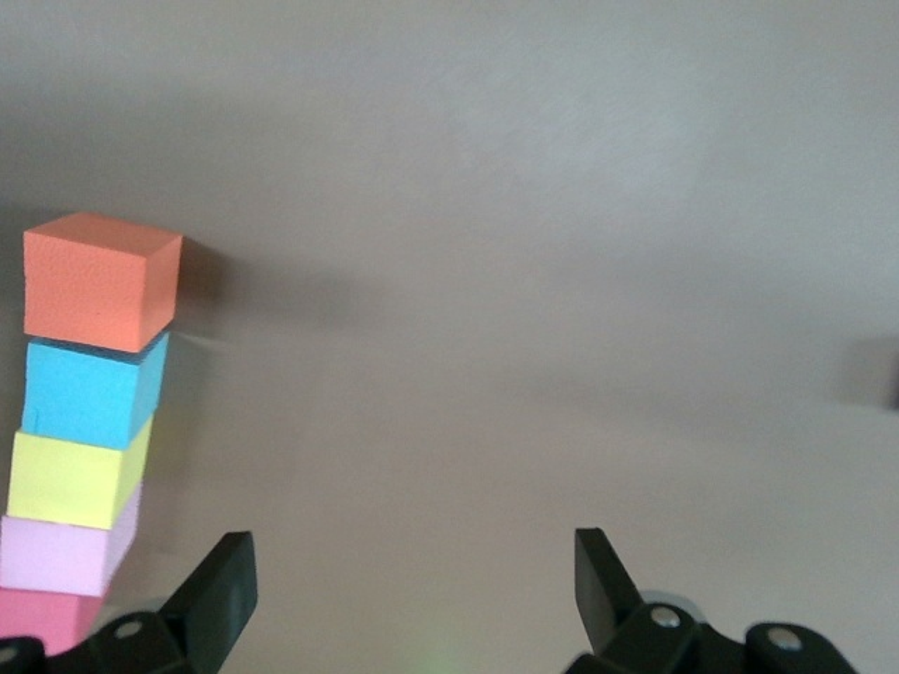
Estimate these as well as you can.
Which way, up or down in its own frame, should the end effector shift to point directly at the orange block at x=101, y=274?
up
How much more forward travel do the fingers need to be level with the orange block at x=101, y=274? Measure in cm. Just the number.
14.0
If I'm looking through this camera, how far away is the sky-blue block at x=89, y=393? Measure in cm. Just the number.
31.9
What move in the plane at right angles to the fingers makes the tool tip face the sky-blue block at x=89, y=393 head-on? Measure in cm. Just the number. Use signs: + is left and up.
(+20.3, +0.9)
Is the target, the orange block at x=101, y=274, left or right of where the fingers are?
left
